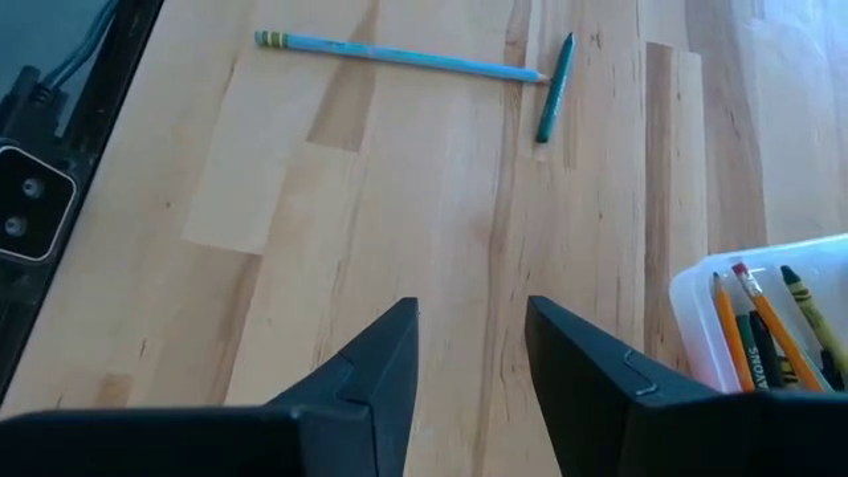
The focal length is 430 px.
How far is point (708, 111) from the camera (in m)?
0.30
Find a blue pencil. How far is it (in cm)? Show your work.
Pixel: (269, 39)
Edge pixels: (254, 36), (547, 77)
Apparent span = √((547 - 254)² + (77 - 36)²) = 296 px
Physical span ≈ 18.4 cm
Distance = focal length × physical span / apparent span = 430 × 18.4 / 296 = 26.7 cm
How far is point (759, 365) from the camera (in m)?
0.24
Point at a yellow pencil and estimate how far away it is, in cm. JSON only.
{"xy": [722, 298], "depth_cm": 25.5}
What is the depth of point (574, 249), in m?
0.26
